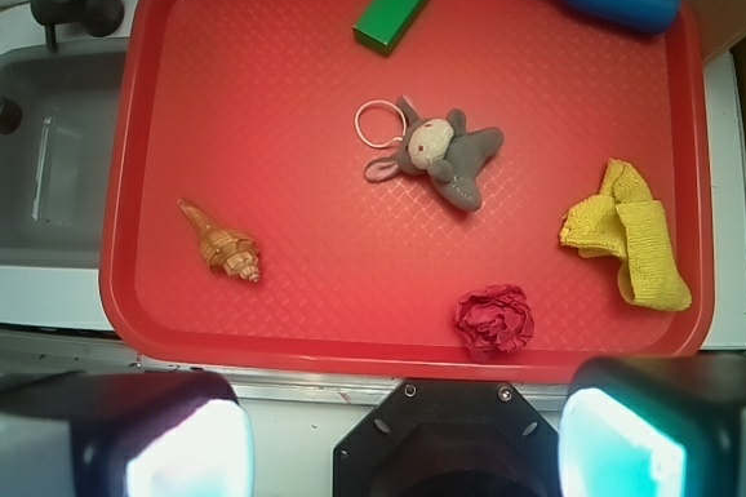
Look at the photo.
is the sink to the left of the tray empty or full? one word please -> empty
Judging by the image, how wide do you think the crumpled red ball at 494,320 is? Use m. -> about 0.045 metres
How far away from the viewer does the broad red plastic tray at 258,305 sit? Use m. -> about 0.286 metres
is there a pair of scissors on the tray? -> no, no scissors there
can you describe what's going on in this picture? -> a red plastic tray sits beside a grey sink, seen from above with dark gripper parts along the bottom edge. on the tray are a small grey plush animal with a loop, a brown spiral shell, a yellow cloth, a crumpled red thing and a green block. part of a blue object also shows at the top right.
